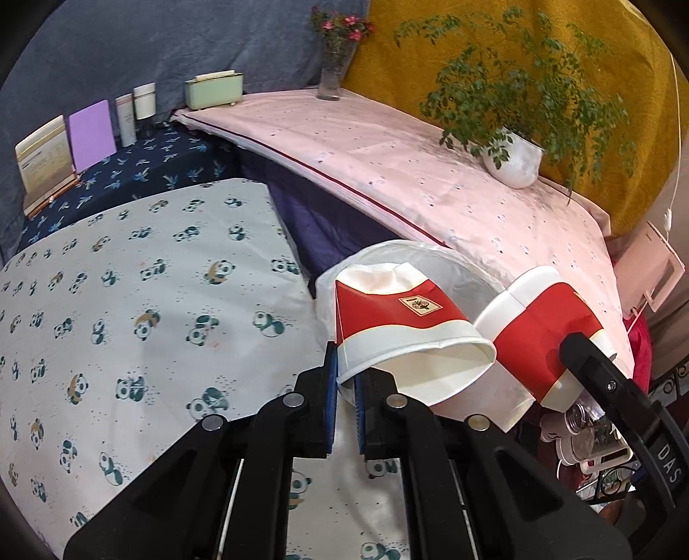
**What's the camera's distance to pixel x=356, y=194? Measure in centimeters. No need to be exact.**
around 38 cm

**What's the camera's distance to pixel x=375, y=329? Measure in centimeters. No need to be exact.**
around 11 cm

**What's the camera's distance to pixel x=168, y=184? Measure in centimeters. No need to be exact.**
around 55 cm

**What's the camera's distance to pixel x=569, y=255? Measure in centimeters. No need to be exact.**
around 39 cm

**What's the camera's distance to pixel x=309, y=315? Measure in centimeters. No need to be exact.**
around 25 cm

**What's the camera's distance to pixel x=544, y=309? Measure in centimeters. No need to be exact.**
around 13 cm

